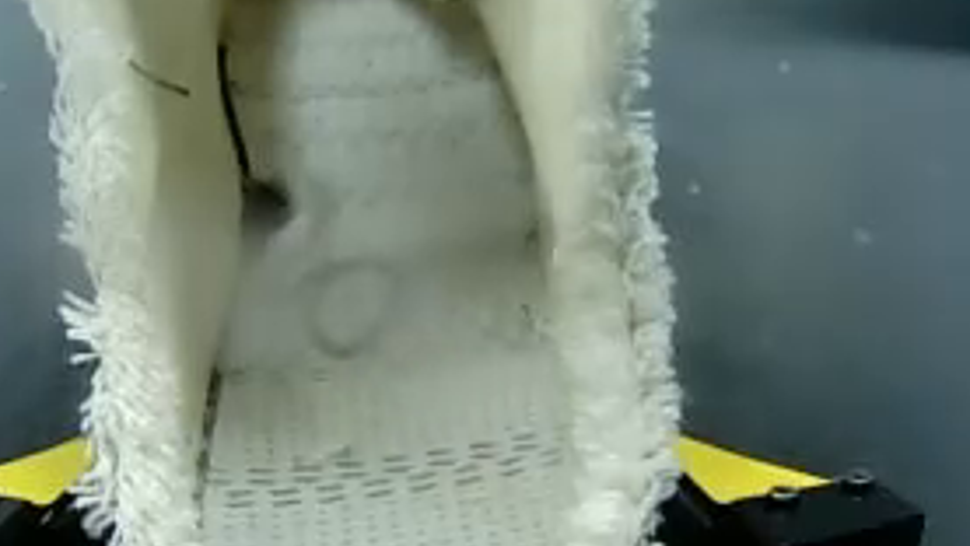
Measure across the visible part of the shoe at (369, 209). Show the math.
Physical size: about 7.1 cm
Opposite edges: (86, 265), (653, 154)
Size in pixels = sqrt((653 - 86)^2 + (265 - 154)^2) = 578 px
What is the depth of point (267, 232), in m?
0.15
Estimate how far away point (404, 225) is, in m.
0.15
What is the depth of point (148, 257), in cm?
8.8
